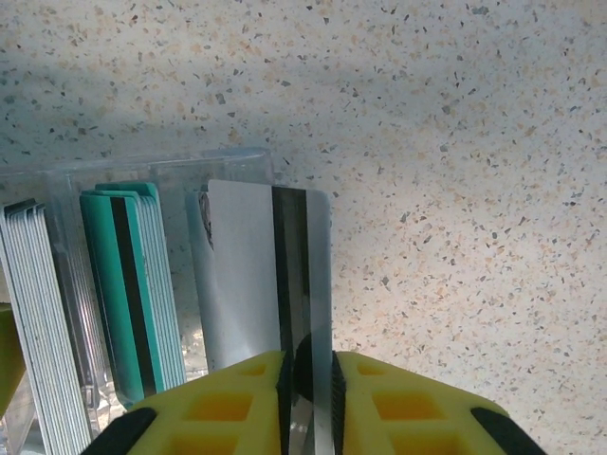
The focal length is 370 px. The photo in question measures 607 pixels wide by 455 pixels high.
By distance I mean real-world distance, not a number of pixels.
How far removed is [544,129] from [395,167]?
0.076 meters

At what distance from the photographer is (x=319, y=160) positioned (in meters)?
0.166

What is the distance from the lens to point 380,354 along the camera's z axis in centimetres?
18.7

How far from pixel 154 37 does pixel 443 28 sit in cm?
12.3

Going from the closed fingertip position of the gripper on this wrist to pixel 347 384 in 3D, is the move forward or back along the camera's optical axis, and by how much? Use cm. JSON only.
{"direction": "back", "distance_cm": 2.2}

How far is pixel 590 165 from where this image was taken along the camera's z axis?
18.2 cm

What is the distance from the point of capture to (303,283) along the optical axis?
8.8 cm

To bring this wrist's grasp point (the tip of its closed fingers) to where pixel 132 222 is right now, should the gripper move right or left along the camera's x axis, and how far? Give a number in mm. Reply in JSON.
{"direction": "left", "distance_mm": 52}

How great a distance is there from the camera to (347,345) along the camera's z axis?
184mm

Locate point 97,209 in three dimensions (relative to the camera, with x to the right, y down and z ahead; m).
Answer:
(-0.067, -0.007, 0.118)

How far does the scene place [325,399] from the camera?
90 mm

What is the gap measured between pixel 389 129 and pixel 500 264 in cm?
8.9

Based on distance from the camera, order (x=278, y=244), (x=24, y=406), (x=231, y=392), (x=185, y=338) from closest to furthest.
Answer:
(x=231, y=392) → (x=278, y=244) → (x=24, y=406) → (x=185, y=338)

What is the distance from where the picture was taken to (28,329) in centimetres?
11.0

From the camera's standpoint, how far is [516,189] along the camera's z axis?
0.589 feet

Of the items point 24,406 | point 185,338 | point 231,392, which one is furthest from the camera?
point 185,338

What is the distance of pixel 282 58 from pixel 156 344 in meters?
0.122

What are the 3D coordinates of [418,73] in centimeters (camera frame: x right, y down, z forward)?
(5.1, -7.0, 16.4)

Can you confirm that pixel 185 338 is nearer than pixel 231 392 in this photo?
No

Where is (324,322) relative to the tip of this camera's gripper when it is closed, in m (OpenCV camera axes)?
(0.003, -0.013, -0.006)

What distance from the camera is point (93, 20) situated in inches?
5.75

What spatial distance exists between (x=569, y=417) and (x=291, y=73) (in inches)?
9.37

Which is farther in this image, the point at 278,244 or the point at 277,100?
the point at 277,100

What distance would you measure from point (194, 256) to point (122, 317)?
0.155ft

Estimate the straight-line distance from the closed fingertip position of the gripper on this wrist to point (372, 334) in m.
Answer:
0.098

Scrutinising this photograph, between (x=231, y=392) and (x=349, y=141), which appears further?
(x=349, y=141)

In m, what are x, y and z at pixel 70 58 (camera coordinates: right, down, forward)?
(-0.094, -0.070, 0.147)
